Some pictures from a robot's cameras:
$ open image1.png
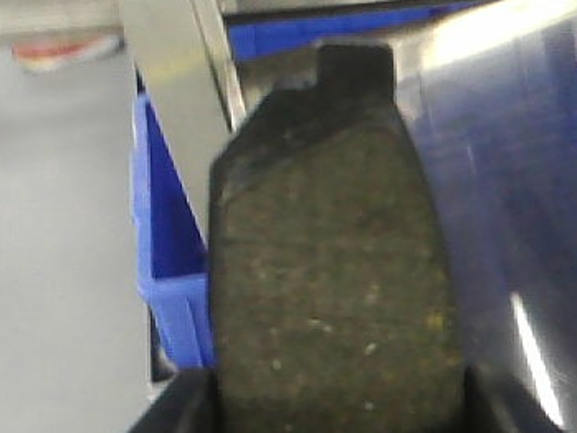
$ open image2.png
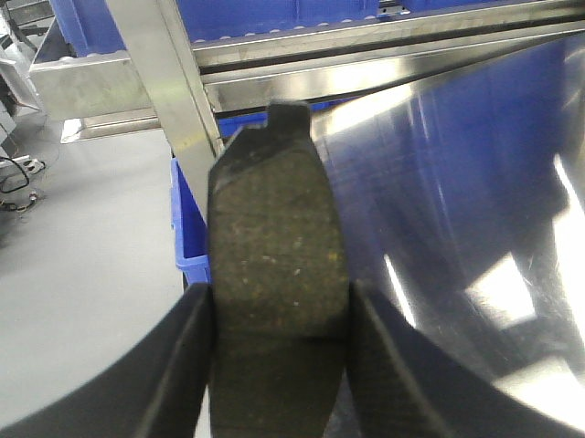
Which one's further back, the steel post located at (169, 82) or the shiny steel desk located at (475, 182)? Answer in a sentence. When the steel post located at (169, 82) and the shiny steel desk located at (475, 182) are compared by camera distance, the farther is the steel post.
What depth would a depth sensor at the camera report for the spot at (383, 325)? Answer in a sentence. Seen from the camera, the spot at (383, 325) lies at a depth of 9.3 cm.
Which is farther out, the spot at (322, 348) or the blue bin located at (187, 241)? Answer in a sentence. Of the spot at (322, 348) and the blue bin located at (187, 241), the one farther from the camera is the blue bin located at (187, 241).
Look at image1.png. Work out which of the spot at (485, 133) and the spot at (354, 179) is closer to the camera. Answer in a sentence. Depth-wise, of the spot at (485, 133) and the spot at (354, 179), the nearer is the spot at (354, 179).
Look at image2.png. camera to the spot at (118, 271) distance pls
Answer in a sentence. The distance between the lens and the spot at (118, 271) is 156.1 cm.
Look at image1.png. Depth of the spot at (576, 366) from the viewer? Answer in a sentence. Measured from the camera, the spot at (576, 366) is 34.5 cm away.
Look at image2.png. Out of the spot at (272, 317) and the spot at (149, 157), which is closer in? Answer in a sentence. Of the spot at (272, 317) and the spot at (149, 157), the lower depth value goes to the spot at (272, 317).
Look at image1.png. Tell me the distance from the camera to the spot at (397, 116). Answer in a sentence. The estimated depth of the spot at (397, 116) from the camera is 11.4 cm.
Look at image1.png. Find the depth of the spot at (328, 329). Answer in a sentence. The distance from the camera to the spot at (328, 329) is 11.1 cm.
